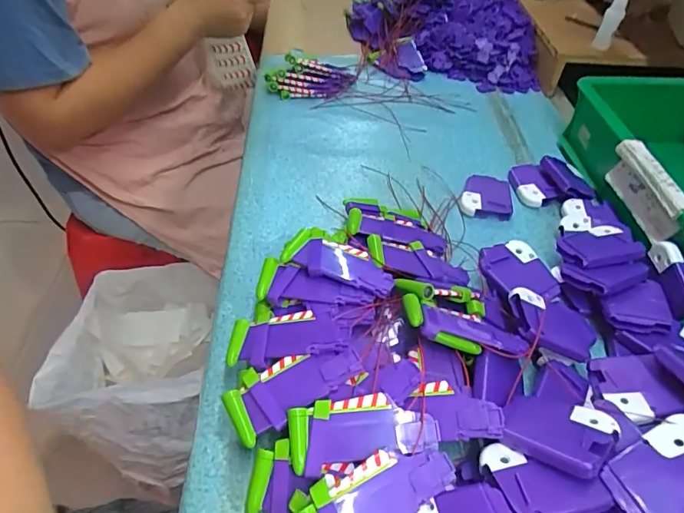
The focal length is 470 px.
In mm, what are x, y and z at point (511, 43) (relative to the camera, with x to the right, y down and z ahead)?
(236, -297, 659)

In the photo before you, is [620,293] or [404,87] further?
[404,87]

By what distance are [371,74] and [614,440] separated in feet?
1.764

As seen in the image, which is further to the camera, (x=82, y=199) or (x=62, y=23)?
(x=82, y=199)

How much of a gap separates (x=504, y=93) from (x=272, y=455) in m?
0.560

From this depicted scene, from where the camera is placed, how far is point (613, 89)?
1.743 ft

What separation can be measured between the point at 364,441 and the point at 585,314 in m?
0.227

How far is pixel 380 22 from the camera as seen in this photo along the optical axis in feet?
2.356

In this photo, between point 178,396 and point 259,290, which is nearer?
point 259,290

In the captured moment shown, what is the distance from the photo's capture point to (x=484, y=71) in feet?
2.159

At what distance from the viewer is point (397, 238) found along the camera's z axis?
0.415 meters

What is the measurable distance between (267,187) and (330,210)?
0.076m

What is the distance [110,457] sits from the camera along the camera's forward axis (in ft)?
2.312

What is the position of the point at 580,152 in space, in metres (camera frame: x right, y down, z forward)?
(0.274, -0.119, 0.542)

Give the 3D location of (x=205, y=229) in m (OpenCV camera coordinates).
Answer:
(-0.209, -0.042, 0.725)

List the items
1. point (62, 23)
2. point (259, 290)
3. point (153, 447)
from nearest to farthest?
1. point (259, 290)
2. point (62, 23)
3. point (153, 447)

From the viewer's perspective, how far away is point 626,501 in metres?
0.254

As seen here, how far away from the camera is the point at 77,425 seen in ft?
2.233

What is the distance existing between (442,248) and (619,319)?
149 mm

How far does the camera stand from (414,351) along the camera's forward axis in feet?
1.132

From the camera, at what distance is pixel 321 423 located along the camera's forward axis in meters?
0.291

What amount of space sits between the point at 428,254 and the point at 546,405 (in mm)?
158

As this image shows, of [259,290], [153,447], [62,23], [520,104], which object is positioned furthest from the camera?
[153,447]
